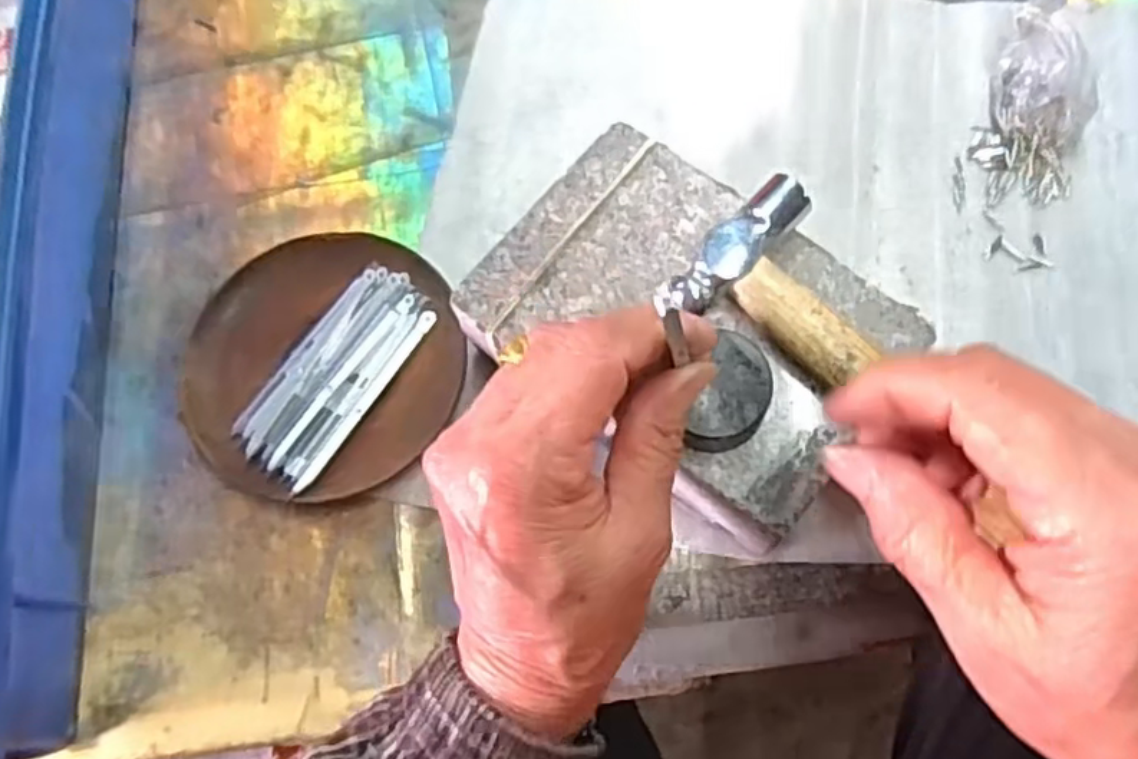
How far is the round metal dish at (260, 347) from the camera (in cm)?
37.0
